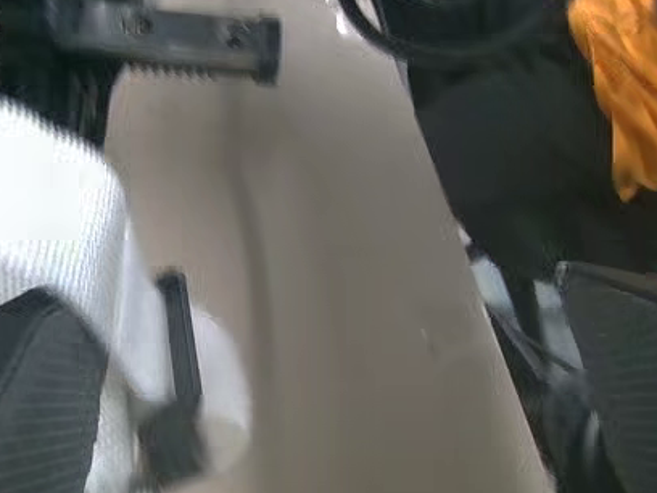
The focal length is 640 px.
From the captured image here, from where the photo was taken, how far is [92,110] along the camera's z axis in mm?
146

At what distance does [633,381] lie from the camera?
3.26 inches

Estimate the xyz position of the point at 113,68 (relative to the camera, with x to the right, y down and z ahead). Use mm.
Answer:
(-49, -40, 142)

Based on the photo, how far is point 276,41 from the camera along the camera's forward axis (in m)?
0.145

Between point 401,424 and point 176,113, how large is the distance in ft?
0.404

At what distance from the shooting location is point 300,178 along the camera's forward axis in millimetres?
217

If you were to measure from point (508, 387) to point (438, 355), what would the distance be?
0.025 meters

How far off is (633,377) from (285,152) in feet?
0.513

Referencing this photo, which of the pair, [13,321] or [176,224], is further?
[176,224]

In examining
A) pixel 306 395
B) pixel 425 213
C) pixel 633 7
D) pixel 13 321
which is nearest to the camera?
pixel 13 321

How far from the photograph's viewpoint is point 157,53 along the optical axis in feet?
0.440

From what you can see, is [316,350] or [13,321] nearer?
[13,321]

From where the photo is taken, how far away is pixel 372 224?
0.712ft

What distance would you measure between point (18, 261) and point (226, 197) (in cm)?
11.5

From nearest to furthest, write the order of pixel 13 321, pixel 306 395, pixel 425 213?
1. pixel 13 321
2. pixel 306 395
3. pixel 425 213

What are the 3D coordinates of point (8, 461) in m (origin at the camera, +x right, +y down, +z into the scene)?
(-0.033, 0.022, 0.062)

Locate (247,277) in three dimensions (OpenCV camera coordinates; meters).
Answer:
(-0.024, 0.009, 0.185)

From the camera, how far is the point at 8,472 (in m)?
0.062

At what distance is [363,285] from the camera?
200 millimetres

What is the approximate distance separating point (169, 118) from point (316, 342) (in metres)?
0.090

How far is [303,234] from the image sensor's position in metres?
0.203

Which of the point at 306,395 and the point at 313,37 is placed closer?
the point at 306,395
